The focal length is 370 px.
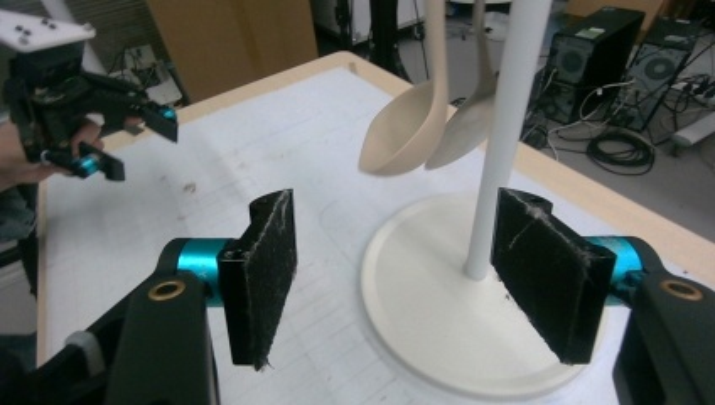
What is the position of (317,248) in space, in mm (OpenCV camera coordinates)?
(-42, 49, 382)

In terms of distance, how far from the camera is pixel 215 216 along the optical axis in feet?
1.419

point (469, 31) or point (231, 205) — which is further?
point (469, 31)

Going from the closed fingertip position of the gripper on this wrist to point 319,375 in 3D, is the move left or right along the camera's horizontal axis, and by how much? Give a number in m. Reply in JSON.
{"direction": "left", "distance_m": 0.039}

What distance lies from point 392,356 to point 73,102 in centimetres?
36.4

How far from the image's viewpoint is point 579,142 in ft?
4.887

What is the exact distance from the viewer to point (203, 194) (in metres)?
0.465

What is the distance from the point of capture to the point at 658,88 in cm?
135.4

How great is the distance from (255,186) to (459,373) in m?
0.320

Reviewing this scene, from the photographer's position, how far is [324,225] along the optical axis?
1.329ft

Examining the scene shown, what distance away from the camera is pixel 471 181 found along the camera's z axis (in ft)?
1.415

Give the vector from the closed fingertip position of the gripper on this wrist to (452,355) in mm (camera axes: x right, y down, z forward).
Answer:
(63, 110, 165)

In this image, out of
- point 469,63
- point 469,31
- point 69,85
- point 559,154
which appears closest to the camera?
point 69,85

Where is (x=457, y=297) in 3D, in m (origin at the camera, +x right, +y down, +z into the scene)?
(0.085, 0.082, 0.311)

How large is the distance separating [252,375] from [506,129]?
0.264 meters

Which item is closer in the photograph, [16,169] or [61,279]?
[16,169]

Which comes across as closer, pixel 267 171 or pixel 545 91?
pixel 267 171

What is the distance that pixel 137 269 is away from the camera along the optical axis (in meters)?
0.386

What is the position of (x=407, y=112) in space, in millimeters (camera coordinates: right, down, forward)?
(39, -70, 287)

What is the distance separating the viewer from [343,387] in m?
0.280

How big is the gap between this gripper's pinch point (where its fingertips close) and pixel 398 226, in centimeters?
26.8

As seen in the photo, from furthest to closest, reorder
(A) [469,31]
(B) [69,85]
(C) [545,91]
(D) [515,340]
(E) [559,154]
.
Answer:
(A) [469,31] > (C) [545,91] > (E) [559,154] > (B) [69,85] > (D) [515,340]

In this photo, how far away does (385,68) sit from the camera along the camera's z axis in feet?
4.963

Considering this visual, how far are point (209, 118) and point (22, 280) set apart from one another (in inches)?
46.77

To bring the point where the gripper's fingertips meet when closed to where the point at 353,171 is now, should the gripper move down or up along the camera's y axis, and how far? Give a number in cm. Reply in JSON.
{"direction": "up", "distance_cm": 4.5}

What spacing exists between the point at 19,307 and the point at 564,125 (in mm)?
2125

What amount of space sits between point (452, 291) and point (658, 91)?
5.094 ft
